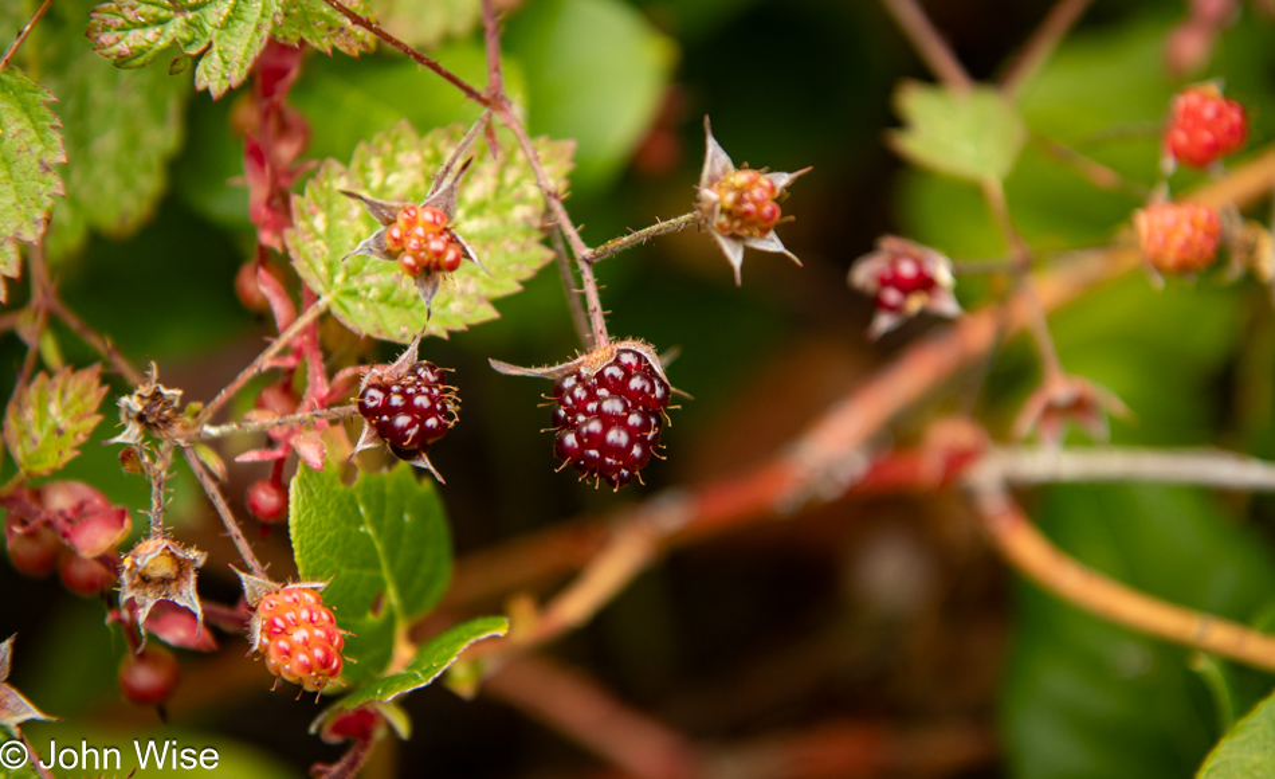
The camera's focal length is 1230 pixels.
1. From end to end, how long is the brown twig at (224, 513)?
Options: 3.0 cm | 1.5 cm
1.5 cm
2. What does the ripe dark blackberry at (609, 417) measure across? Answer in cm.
1.1 cm
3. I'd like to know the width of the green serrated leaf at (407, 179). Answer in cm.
2.4 cm
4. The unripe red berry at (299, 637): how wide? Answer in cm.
1.0 cm
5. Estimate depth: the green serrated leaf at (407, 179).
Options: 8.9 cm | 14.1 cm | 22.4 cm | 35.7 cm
14.1 cm
